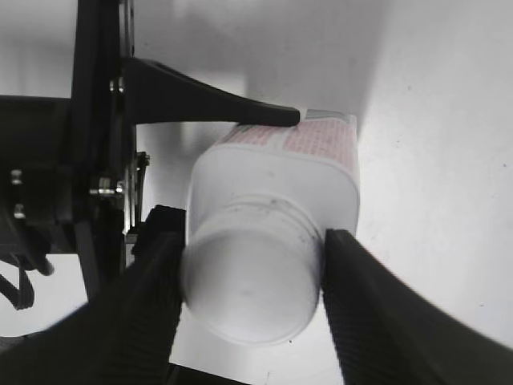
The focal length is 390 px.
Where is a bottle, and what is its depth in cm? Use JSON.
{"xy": [271, 188], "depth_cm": 11.7}
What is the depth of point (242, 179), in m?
0.12
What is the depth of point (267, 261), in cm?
10.5
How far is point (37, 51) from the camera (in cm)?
23.3
